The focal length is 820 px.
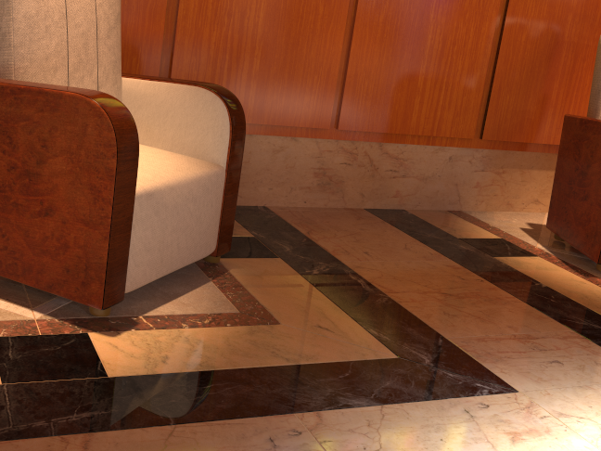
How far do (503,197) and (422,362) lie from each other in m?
2.12

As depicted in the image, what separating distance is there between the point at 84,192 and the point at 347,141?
1.80 m

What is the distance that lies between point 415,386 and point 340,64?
182 centimetres

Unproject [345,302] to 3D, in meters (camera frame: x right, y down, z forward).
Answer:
(0.14, 0.24, 2.64)

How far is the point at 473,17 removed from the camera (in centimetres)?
376

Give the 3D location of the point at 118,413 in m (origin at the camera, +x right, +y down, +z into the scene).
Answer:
(-0.39, 0.40, 1.78)

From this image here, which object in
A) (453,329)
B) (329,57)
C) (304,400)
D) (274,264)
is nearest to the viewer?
(304,400)

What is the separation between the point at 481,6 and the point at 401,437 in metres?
2.48

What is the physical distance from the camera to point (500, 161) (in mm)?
4135

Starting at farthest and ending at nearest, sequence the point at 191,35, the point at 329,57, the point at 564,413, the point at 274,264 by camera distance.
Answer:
the point at 329,57 > the point at 191,35 > the point at 274,264 > the point at 564,413

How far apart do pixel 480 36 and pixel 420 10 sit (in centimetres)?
36

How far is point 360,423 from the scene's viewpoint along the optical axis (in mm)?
1903

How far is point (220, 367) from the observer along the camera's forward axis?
2.07 meters

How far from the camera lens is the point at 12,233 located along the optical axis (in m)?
2.24

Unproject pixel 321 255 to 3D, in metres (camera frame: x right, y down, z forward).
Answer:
(0.08, 0.11, 3.07)

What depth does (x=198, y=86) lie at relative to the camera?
2640mm

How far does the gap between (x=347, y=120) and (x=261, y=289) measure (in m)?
1.26

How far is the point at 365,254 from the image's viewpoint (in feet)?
10.4

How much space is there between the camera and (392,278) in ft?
9.62

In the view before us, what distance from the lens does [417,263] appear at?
316cm

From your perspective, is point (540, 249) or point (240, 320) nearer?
point (240, 320)

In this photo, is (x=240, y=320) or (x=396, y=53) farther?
(x=396, y=53)

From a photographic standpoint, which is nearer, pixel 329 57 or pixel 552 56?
pixel 329 57
